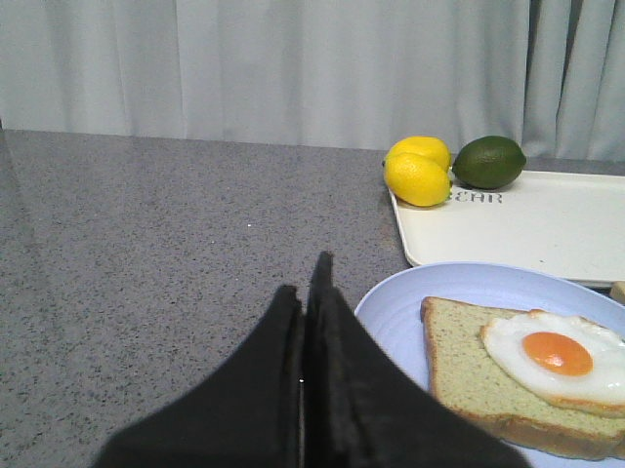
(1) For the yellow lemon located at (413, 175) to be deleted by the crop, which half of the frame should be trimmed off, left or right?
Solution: right
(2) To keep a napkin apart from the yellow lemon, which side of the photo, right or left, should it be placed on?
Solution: left
